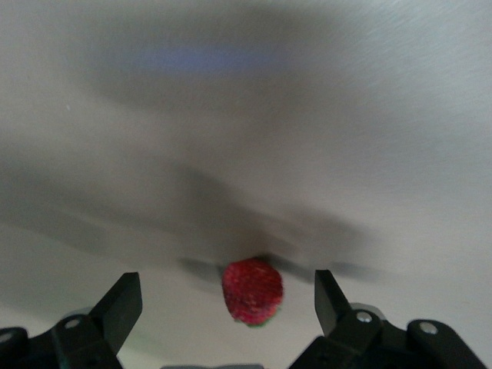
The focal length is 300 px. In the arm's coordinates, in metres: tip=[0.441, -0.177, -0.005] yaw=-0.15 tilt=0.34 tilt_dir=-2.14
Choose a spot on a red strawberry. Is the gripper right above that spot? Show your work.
Red strawberry: at (251, 284)
Spot straight below the gripper: (228, 294)
Error right in the image ~ 0.014 m
Error up in the image ~ 0.015 m
Image right, in the arm's axes = (cos(yaw), sin(yaw)) = (cos(-0.15), sin(-0.15)) = (0.989, -0.149)
Image up, in the arm's axes = (-sin(yaw), cos(yaw)) = (0.149, 0.989)
Move = error right * image right + error up * image up = 0.014 * (0.989, -0.149) + 0.015 * (0.149, 0.989) = (0.016, 0.013) m
Goal = tip + move = (0.441, -0.177) + (0.016, 0.013) = (0.457, -0.164) m
Length of the move = sqrt(0.016**2 + 0.013**2) = 0.021 m
Lined up (within 0.02 m)? 0.021 >= 0.02, so no
